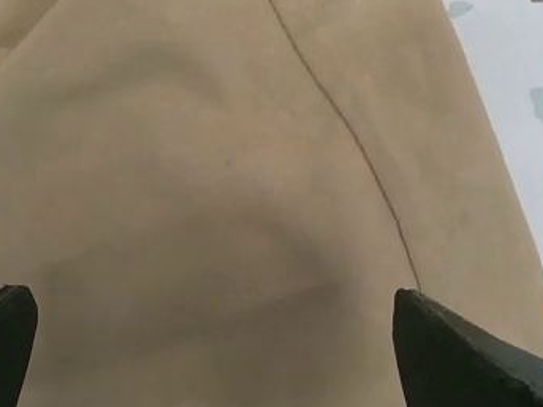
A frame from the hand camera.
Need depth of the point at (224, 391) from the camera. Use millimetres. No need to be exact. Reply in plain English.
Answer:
The range from the camera to the point at (224, 391) is 171 millimeters.
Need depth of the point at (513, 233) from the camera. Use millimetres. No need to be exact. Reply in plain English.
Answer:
The range from the camera to the point at (513, 233) is 188 millimeters.
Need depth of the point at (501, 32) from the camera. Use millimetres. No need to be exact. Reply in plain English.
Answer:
The range from the camera to the point at (501, 32) is 200 millimeters.
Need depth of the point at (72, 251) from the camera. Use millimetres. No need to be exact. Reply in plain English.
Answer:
The range from the camera to the point at (72, 251) is 160 millimeters.
